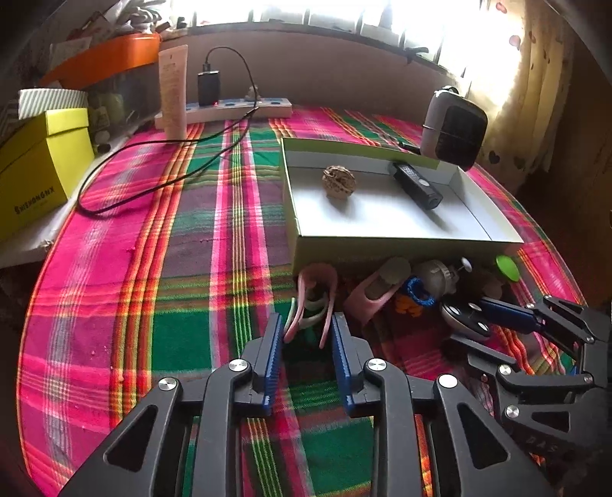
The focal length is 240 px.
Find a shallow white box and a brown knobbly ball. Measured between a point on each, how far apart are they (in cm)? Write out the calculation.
Shallow white box: at (373, 226), depth ≈ 19.4 cm
Brown knobbly ball: at (339, 180), depth ≈ 19.6 cm
Offset in the image plane ≈ 5.0 cm
Depth offset = 19.6 − 19.4 = 0.2 cm
Total distance = √(offset in the image plane² + depth offset²) = √(5.0² + 0.2²) = 5.0 cm
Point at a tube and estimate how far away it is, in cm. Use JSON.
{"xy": [177, 119], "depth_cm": 24.8}
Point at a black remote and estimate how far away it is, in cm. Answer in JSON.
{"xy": [413, 183], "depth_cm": 22.0}
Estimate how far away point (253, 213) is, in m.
0.187
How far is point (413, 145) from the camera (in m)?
0.354
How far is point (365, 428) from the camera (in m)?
0.096
